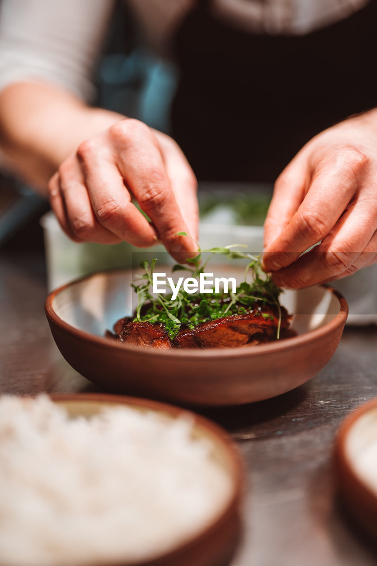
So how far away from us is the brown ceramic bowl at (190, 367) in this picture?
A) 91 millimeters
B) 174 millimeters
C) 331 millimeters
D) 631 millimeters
C) 331 millimeters

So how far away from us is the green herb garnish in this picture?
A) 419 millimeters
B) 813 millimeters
A) 419 millimeters

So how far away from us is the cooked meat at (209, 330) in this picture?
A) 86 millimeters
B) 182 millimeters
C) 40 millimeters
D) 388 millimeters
D) 388 millimeters

